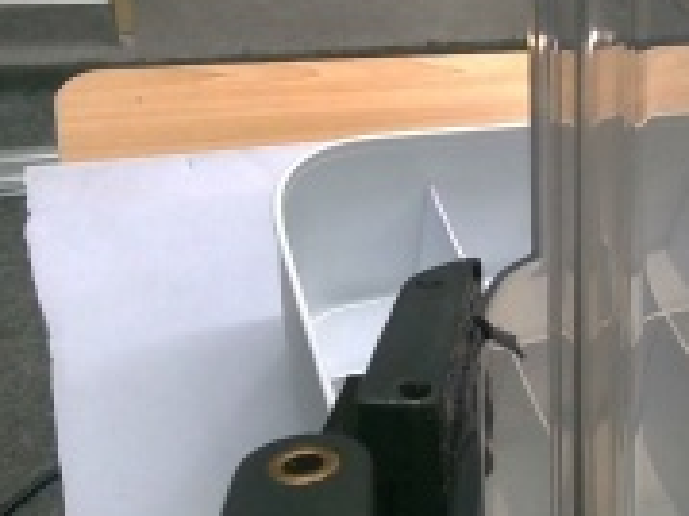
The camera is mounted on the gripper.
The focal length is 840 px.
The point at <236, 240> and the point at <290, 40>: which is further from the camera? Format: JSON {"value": "point at <290, 40>"}
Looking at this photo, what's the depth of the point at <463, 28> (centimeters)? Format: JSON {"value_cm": 160.7}
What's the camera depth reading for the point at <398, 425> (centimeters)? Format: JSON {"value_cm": 7.5}
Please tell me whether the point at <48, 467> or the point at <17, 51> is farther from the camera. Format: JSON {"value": "point at <17, 51>"}
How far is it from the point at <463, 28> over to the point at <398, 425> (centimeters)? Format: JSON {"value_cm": 161.4}
